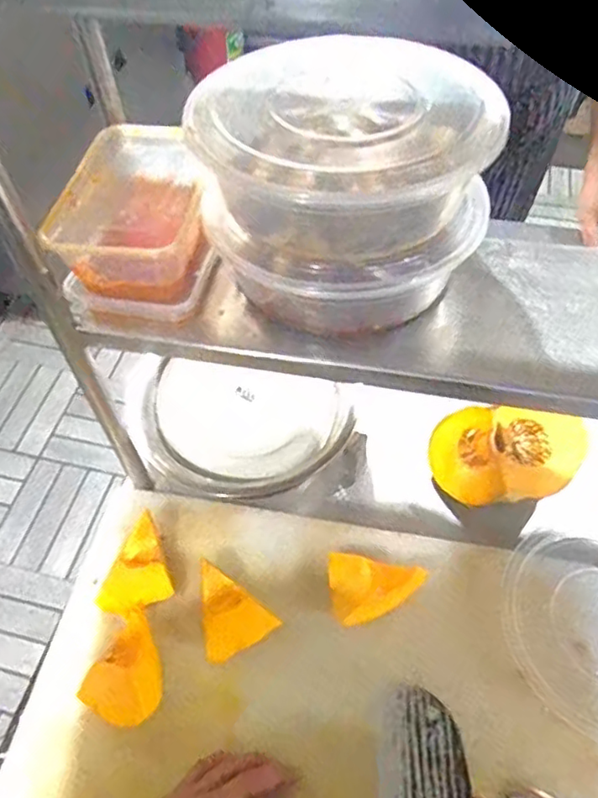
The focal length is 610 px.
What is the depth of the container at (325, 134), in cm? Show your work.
Edge pixels: (183, 134), (508, 134)
Physical size ≈ 26.6 cm
Size in pixels = 508 - 183 = 325 px
Distance = focal length · physical size / size in pixels = 610 · 26.6 / 325 = 49.9 cm
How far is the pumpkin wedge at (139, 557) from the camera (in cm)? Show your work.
Edge pixels: (150, 513), (100, 609)
Physical size ≈ 12.3 cm
Size in pixels = √((150 - 100)² + (609 - 513)²) = 108 px
Distance = focal length · physical size / size in pixels = 610 · 12.3 / 108 = 69.5 cm
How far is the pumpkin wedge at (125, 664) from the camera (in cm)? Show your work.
Edge pixels: (146, 616), (86, 707)
Physical size ≈ 11.1 cm
Size in pixels = √((146 - 86)² + (707 - 616)²) = 109 px
Distance = focal length · physical size / size in pixels = 610 · 11.1 / 109 = 62.1 cm
